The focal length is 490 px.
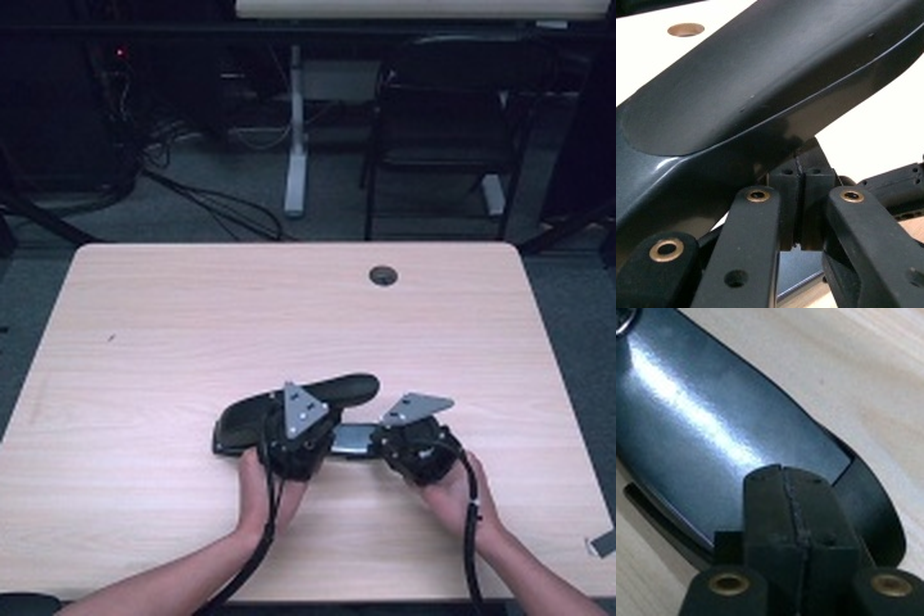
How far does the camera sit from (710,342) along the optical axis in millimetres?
137

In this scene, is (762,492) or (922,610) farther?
(762,492)

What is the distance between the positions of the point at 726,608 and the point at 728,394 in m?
0.077

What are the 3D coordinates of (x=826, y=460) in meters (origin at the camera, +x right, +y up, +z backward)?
(0.014, 0.000, -0.124)

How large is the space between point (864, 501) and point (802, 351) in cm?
6.1

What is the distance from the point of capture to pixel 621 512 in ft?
0.415

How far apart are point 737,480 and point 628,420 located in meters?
0.033

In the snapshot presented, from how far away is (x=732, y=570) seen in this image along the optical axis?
0.069m

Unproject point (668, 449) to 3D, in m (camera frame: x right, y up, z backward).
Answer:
(-0.026, 0.003, -0.121)

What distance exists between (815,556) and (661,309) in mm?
99

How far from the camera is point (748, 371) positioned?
0.134 m

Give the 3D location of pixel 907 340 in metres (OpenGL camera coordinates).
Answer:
(0.046, 0.041, -0.167)

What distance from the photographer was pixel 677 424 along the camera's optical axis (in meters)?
0.124

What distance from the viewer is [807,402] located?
15.0 cm

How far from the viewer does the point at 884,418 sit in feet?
0.495

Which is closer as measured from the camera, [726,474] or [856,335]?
[726,474]

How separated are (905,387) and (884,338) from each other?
0.067 ft

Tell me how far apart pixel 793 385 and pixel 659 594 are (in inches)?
2.97

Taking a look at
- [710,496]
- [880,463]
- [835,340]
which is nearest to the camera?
[710,496]

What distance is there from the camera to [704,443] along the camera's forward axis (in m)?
0.123

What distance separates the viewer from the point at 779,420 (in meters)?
0.128

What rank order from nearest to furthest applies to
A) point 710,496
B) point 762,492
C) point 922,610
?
1. point 922,610
2. point 762,492
3. point 710,496

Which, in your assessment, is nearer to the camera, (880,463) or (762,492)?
(762,492)
